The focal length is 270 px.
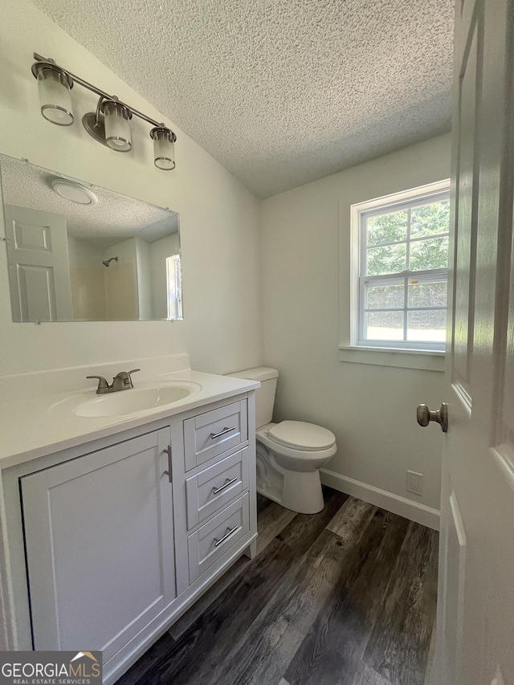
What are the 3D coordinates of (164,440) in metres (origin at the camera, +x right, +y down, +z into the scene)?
(-0.33, 0.35, 0.96)

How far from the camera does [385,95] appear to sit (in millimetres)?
1224

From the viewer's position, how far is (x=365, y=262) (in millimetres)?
1772

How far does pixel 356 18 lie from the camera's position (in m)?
0.97

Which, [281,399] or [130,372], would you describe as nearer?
[130,372]

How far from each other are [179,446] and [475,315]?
97 centimetres

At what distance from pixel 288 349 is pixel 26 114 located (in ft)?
5.90

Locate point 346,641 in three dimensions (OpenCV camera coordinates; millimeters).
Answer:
(336, 1122, 1018)

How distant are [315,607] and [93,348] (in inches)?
58.9

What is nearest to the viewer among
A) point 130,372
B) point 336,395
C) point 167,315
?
point 130,372

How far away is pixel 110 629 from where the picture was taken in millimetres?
857

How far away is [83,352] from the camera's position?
49.4 inches

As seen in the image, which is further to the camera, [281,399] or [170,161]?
[281,399]

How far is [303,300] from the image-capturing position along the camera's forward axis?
196 centimetres

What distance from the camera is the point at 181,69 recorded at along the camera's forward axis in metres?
1.22

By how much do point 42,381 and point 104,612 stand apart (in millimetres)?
844

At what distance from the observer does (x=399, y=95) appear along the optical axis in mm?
1219

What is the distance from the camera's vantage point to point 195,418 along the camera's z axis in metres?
1.06

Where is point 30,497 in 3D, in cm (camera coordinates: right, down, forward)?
(-57, 39, 68)

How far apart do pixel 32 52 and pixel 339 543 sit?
2.62 meters

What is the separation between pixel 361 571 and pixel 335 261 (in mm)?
1696

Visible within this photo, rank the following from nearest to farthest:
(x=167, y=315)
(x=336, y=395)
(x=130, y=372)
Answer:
1. (x=130, y=372)
2. (x=167, y=315)
3. (x=336, y=395)

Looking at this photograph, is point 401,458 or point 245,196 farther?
point 245,196
